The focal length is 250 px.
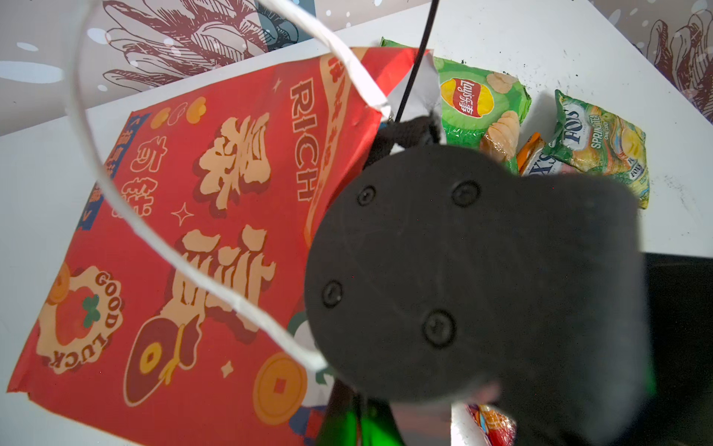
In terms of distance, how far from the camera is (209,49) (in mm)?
362

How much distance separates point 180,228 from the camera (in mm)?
159

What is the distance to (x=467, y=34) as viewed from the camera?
43.0 cm

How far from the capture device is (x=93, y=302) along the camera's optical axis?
6.59 inches

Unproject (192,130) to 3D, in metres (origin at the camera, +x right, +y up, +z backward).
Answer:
(-0.123, 0.065, -0.187)

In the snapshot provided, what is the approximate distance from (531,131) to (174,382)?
1.585 ft

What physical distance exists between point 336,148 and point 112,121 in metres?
0.40

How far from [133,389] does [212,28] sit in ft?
1.32

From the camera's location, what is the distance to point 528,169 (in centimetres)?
33.0

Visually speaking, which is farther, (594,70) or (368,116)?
(594,70)

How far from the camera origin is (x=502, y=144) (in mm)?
312

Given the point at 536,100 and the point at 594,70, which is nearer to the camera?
the point at 536,100

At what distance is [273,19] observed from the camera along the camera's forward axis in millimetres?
370

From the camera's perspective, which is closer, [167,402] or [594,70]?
[167,402]

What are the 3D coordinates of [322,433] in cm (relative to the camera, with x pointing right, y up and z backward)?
(-0.8, -4.8, -6.2)

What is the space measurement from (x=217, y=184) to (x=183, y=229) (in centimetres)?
3.3

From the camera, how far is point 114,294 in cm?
16.5

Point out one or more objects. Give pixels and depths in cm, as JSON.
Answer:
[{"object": "green chip bag", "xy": [479, 104], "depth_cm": 32.8}, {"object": "paper bag", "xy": [193, 231], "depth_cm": 15.5}]
